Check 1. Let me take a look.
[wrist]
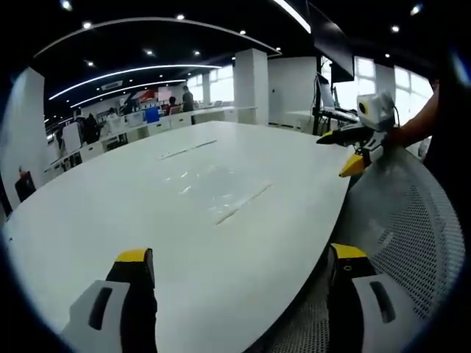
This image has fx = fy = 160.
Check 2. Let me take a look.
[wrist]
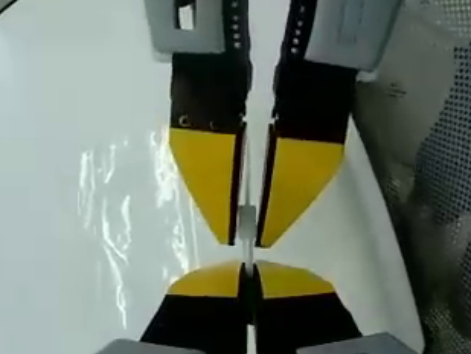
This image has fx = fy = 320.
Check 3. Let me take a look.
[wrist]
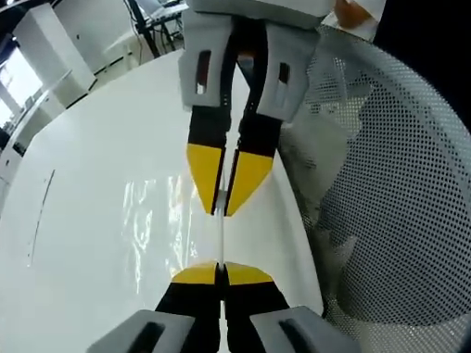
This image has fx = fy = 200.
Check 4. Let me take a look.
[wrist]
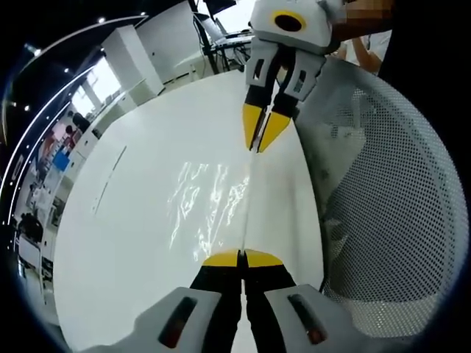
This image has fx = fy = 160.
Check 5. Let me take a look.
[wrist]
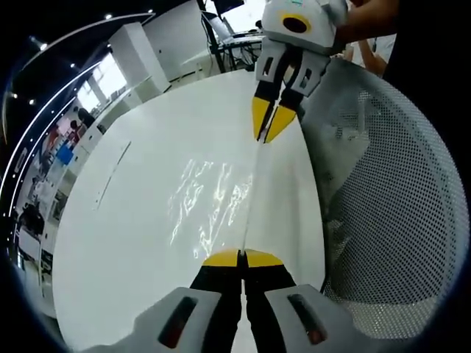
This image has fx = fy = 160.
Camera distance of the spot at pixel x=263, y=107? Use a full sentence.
In camera coordinates, the spot at pixel x=263, y=107 has a depth of 0.170 m.

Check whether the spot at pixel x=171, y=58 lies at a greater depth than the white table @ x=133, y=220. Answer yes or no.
yes

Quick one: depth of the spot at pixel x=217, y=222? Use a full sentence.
The range from the camera to the spot at pixel x=217, y=222 is 0.233 m.

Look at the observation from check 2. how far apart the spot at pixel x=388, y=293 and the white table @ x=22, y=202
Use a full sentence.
The actual distance between the spot at pixel x=388, y=293 and the white table @ x=22, y=202 is close to 0.372 m.

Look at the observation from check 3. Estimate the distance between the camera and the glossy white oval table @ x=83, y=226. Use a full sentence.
The camera's distance to the glossy white oval table @ x=83, y=226 comes out to 0.267 m.

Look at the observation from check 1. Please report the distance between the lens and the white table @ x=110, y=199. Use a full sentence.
Looking through the camera, the white table @ x=110, y=199 is about 0.322 m away.

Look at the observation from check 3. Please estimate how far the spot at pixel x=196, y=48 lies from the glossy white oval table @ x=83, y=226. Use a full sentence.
The 3D distance between the spot at pixel x=196, y=48 and the glossy white oval table @ x=83, y=226 comes to 0.344 m.

